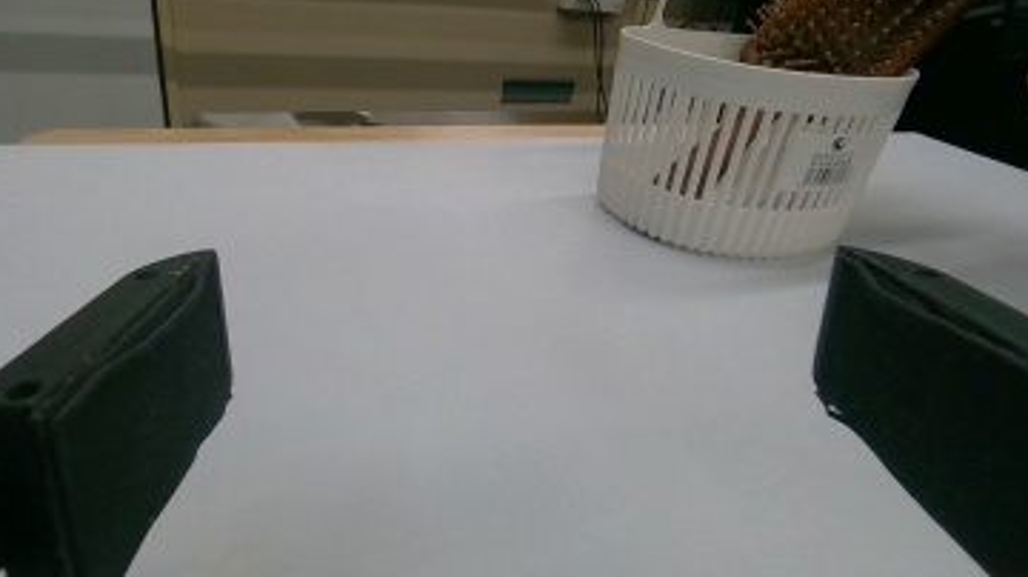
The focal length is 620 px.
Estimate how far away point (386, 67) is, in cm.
147.0
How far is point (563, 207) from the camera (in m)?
0.375
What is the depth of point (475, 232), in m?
0.332
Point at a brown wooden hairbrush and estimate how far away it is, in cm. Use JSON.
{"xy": [855, 21], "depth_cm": 33.2}
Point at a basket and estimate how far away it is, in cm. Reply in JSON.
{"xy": [741, 144], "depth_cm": 30.2}
